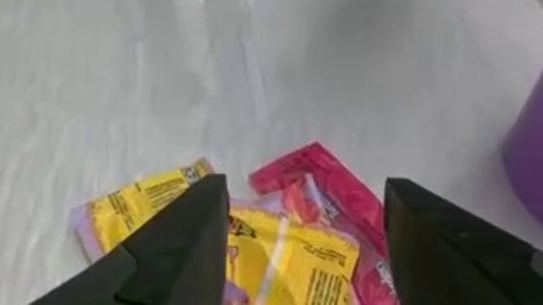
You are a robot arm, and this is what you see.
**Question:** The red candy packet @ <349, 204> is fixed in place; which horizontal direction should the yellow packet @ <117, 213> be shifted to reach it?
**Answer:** right

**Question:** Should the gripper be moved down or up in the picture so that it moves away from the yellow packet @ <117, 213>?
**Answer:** up

